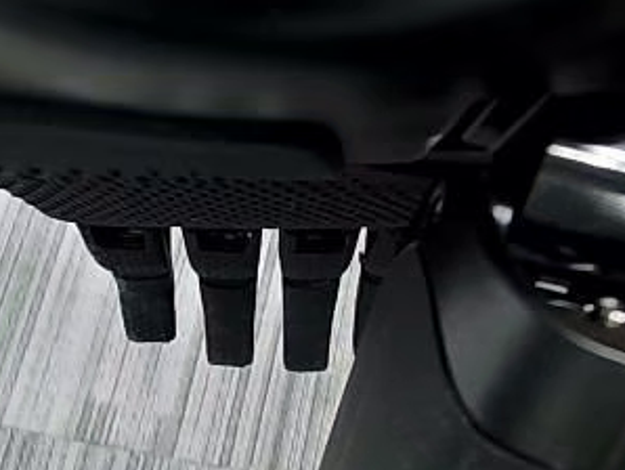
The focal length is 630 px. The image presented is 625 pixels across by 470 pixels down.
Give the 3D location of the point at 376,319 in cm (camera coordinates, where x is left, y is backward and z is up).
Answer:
(-0.7, -6.8, -0.9)

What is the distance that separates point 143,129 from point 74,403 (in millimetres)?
595

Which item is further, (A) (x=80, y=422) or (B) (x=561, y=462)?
(A) (x=80, y=422)

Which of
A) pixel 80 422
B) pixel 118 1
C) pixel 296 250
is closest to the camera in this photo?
pixel 118 1

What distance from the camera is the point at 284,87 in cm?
5.4

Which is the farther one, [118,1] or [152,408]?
[152,408]

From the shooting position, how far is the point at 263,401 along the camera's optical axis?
580mm

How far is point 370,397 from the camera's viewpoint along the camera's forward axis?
0.214 ft

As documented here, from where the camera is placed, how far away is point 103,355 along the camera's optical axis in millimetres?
609

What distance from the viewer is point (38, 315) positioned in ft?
2.068

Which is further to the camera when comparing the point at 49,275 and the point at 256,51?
the point at 49,275

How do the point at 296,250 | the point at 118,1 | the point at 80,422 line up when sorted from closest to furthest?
the point at 118,1, the point at 296,250, the point at 80,422

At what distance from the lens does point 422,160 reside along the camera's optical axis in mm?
65

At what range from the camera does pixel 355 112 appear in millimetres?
56

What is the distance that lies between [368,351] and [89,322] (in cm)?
60.9

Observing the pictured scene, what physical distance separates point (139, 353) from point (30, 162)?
57.7 centimetres

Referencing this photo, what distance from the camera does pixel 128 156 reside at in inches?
2.42

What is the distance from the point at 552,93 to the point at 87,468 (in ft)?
1.967

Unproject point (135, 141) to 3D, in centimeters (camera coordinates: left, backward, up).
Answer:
(1.6, -5.9, 0.8)

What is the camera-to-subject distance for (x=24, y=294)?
642 millimetres

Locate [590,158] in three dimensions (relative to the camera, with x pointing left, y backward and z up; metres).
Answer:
(-0.023, -0.055, 0.006)

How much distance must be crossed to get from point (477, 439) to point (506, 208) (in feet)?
0.069

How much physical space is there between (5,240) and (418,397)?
700 millimetres
